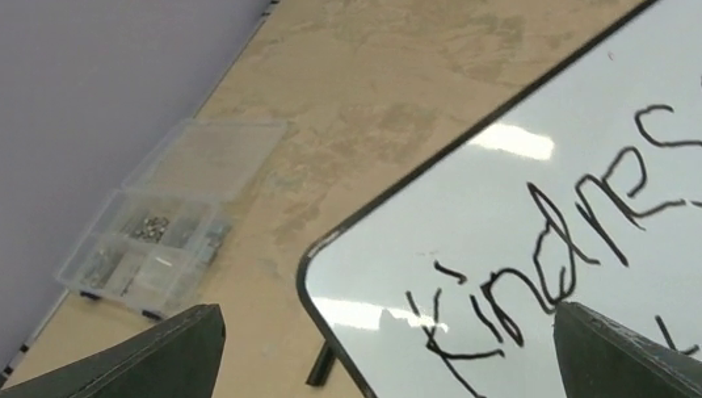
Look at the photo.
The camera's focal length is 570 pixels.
How much distance lies between pixel (61, 372) and pixel (299, 251), point to point in mm? Roughly is fine. Answer in JSON.
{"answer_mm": 493}

When you look at this picture and think about how far things are from the camera, which would you say is nearer, pixel (176, 356) or pixel (294, 373)? Answer in JSON.
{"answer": "pixel (176, 356)"}

Please compute the straight-line distance between pixel (176, 356) and pixel (294, 373). I need it in mm. Roughly is fine. Answer in JSON.
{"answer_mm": 408}

